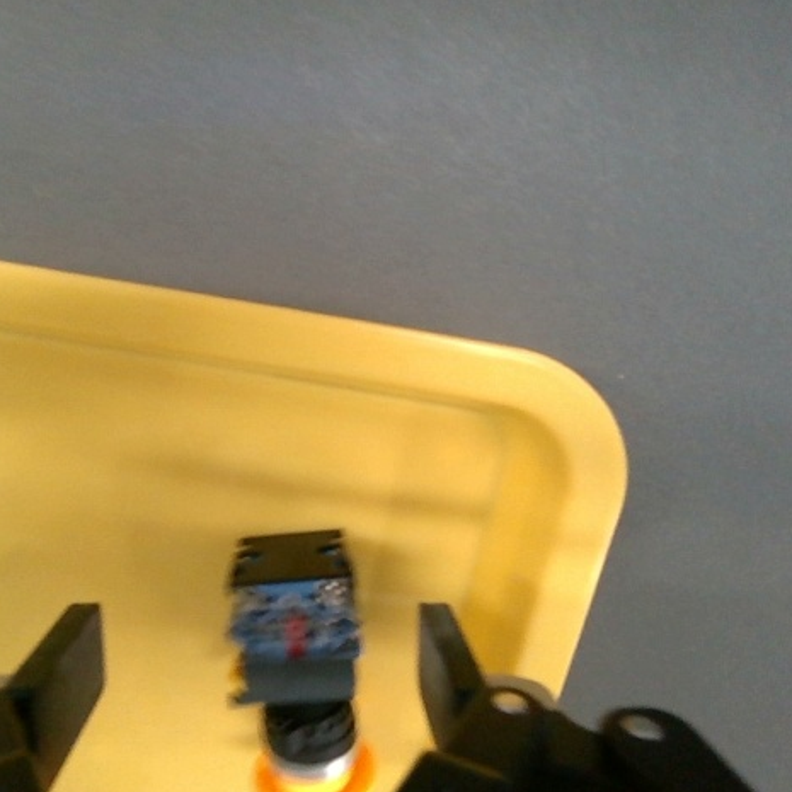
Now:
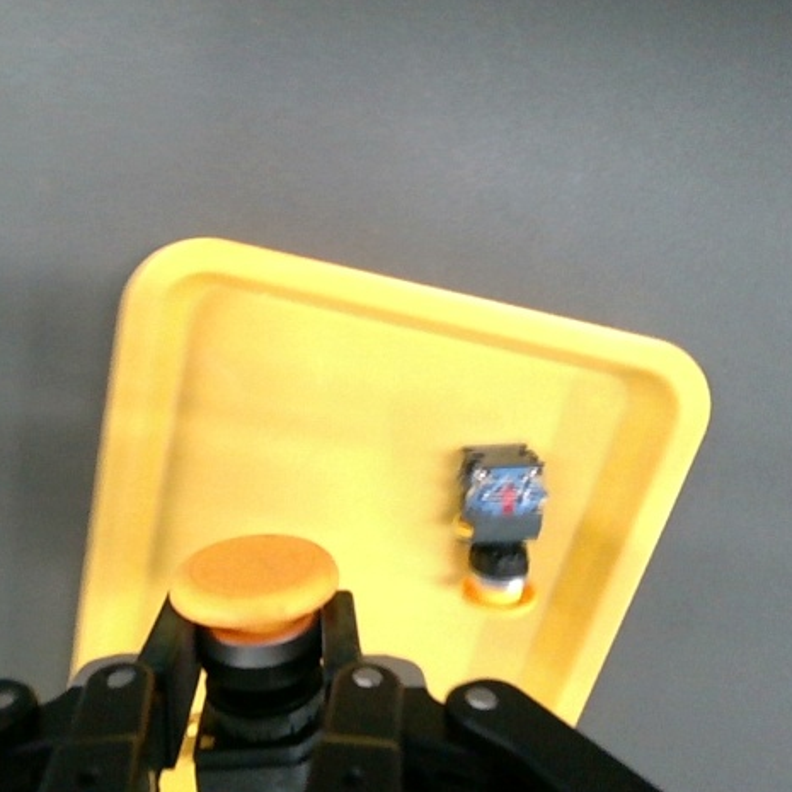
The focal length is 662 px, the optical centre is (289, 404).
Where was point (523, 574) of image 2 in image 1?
[347, 747]
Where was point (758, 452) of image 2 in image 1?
[727, 522]
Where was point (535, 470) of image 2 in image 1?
[332, 586]
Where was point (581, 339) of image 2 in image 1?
[385, 358]
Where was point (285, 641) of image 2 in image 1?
out of view
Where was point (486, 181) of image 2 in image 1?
[213, 99]
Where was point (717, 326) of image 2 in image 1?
[638, 321]
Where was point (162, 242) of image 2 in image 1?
out of view
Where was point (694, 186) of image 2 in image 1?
[569, 84]
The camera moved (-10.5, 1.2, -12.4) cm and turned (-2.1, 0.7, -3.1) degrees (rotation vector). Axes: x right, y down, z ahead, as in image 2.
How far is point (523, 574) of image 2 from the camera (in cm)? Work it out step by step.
Match in image 1: (347, 747)
Lens distortion: small
Without the rotation = (347, 747) rotated by (2.1, -0.7, 3.1) degrees = (320, 719)
Parallax in x = 320 - 523 = -203 px
Pixels from centre = 320 - 289 = 31 px
Depth = (focal length × move right - pixels from centre × move ahead) / parallax = (662 × (-10.5) - 31 × (-12.4)) / (-203) = (-6951 - (-384.4)) / (-203) = -6566.6 / (-203) = 32.3 cm
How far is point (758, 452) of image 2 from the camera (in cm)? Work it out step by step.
Match in image 1: (727, 522)
Lens distortion: small
Without the rotation = (727, 522) rotated by (2.1, -0.7, 3.1) degrees = (706, 519)
Parallax in y = 519 - 452 = 67 px
Pixels from centre = 519 - 404 = 115 px
Depth = (focal length × move down - pixels from centre × move ahead) / parallax = (662 × 1.2 - 115 × (-12.4)) / 67 = (794.4 - (-1426)) / 67 = 2220.4 / 67 = 33.1 cm
